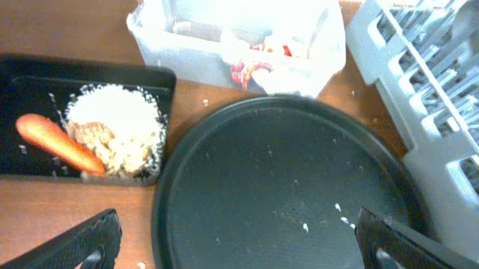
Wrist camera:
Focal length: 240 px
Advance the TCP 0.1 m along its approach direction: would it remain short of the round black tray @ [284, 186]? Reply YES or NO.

YES

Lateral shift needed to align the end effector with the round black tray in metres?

0.06 m to the right

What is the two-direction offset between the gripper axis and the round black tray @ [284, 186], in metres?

0.06 m to the right, 0.14 m down

